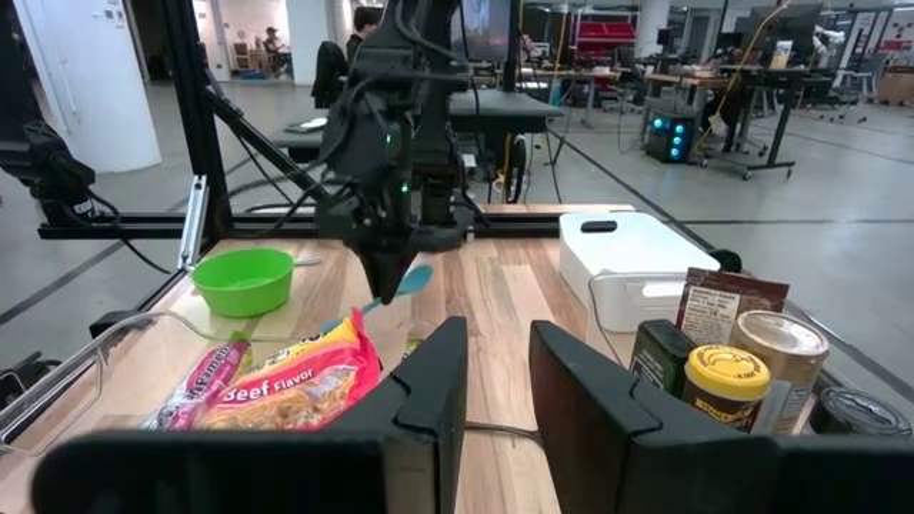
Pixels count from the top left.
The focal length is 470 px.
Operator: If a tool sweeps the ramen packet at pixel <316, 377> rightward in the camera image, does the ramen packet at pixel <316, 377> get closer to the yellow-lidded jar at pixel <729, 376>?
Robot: Yes
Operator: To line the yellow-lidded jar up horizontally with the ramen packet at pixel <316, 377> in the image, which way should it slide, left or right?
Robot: Left
